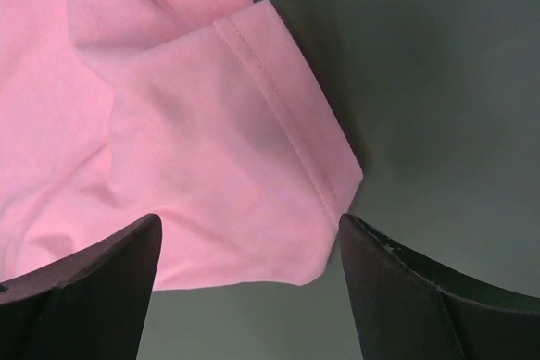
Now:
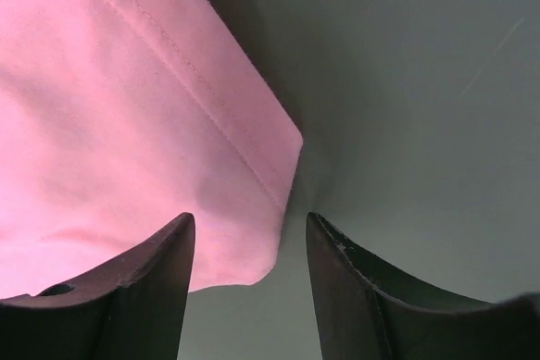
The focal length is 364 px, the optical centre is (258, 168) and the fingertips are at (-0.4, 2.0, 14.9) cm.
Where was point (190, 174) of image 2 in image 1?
[267, 186]
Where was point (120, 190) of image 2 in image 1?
[211, 188]
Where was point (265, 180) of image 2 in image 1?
[327, 202]
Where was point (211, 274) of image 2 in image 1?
[268, 270]
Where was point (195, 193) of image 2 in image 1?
[267, 202]
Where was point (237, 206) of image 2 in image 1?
[299, 219]
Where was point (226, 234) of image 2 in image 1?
[285, 240]
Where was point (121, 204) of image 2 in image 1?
[209, 199]
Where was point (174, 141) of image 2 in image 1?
[260, 159]
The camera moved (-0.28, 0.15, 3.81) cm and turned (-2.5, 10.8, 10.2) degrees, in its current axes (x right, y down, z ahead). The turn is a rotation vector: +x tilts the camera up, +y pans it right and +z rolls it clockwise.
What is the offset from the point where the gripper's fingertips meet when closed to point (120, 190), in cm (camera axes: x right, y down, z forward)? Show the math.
Match in image 1: (211, 188)
Lens distortion: small
With the camera's turn undone = (211, 188) rotated by (2.5, -10.8, -10.2) degrees = (142, 187)
Shift in x = 142 - 120 = 22 px
Pixels from centre = 142 - 258 = -116 px
Depth = (focal length * move right - pixels from centre * move ahead) / shift = (364 * (-0.28) - (-116) * 3.81) / 22 = (-101.92 - (-441.96)) / 22 = 340.04 / 22 = 15.5 cm
Right of the camera = (x - centre x) * depth / focal length = (120 - 258) * 15.5 / 364 = -5.9 cm
Down from the camera = (y - centre y) * depth / focal length = (190 - 168) * 15.5 / 364 = 0.9 cm
From the fingertips = (right, down, depth) - fingertips = (-5.9, 0.9, 15.5) - (-0.4, 2.0, 14.9) = (-5.5, -1.1, 0.6) cm
Between the fingers? no
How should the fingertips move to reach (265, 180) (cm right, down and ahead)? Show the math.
Match in image 1: (327, 202)
Lens distortion: small
With the camera's turn undone = (327, 202) rotated by (2.5, -10.8, -10.2) degrees = (261, 179)
Shift in x = 261 - 265 = -4 px, too small to triangulate
Estimated depth ≈ 13.2 cm
Right of the camera = (x - centre x) * depth / focal length = (265 - 258) * 13.2 / 364 = 0.3 cm
Down from the camera = (y - centre y) * depth / focal length = (180 - 168) * 13.2 / 364 = 0.4 cm
From the fingertips = (right, down, depth) - fingertips = (0.3, 0.4, 13.2) - (-0.4, 2.0, 14.9) = (0.7, -1.6, -1.7) cm
Between the fingers? no
